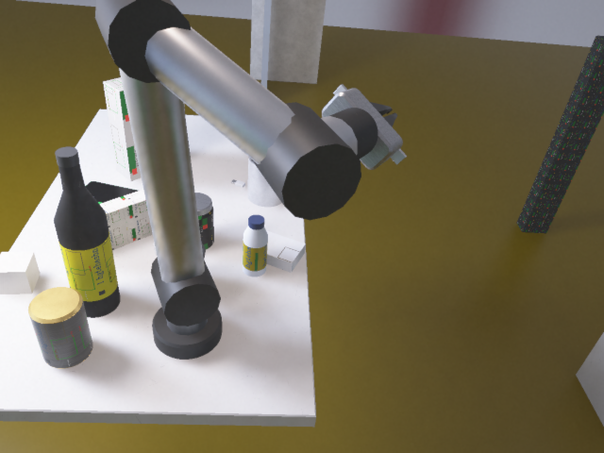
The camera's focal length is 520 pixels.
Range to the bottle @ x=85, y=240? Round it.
Roughly 79 centimeters from the viewpoint.
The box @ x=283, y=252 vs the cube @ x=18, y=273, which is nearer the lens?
That would be the cube.
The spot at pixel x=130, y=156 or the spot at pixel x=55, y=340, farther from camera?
The spot at pixel x=130, y=156, by depth.
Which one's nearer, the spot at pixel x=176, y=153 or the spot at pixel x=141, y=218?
The spot at pixel x=176, y=153, it seems.
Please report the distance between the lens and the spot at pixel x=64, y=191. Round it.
Roughly 76 centimeters.
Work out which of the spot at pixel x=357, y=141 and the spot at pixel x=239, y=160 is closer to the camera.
The spot at pixel x=357, y=141, I think.
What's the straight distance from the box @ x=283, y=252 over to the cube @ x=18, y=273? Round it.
It's about 47 centimeters.
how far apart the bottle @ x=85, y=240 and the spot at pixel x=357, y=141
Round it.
~46 centimeters
